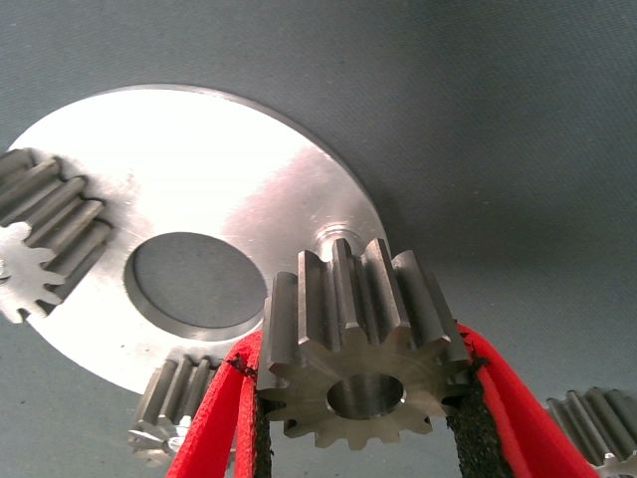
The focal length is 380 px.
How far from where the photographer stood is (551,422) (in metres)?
0.06

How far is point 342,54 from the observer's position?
9.8 centimetres

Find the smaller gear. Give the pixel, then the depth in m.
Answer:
[360, 345], 0.068 m

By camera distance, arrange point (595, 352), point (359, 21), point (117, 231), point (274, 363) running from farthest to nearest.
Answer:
point (595, 352) → point (117, 231) → point (359, 21) → point (274, 363)

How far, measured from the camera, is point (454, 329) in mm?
74

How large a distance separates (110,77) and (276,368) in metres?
0.09

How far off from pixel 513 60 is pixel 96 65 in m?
0.11

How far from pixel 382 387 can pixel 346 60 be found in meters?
0.08

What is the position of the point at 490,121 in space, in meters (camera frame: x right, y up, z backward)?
(0.047, 0.032, -0.108)

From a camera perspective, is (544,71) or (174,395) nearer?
(544,71)

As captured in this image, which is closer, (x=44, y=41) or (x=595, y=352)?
(x=44, y=41)

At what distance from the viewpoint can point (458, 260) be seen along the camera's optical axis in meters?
0.14

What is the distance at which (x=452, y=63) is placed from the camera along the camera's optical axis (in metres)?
0.10

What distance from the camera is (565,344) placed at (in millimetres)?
161

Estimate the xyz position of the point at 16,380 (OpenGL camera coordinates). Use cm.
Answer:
(-13.9, -6.7, -17.1)

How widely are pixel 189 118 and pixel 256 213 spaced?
0.03m

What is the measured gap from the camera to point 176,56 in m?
0.10

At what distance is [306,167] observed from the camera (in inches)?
4.23
